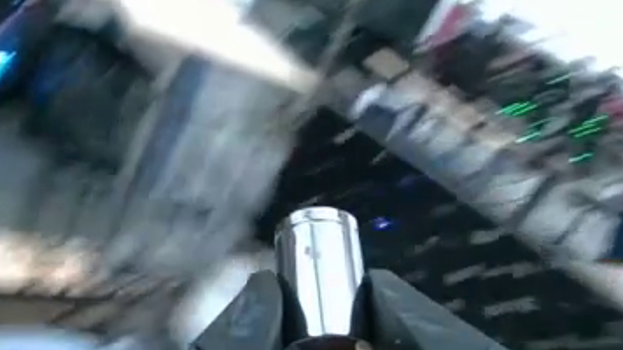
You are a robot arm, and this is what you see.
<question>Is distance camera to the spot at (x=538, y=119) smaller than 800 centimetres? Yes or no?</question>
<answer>yes</answer>
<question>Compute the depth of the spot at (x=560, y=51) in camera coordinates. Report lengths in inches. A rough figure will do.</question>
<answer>135 inches</answer>
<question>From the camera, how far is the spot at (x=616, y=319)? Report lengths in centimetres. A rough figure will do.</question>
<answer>26 centimetres</answer>
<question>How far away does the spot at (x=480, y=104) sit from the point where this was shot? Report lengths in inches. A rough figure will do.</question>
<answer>139 inches</answer>
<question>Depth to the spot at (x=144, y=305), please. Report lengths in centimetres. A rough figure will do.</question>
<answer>72 centimetres</answer>
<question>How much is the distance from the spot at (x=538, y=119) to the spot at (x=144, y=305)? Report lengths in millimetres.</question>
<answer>3168 millimetres</answer>
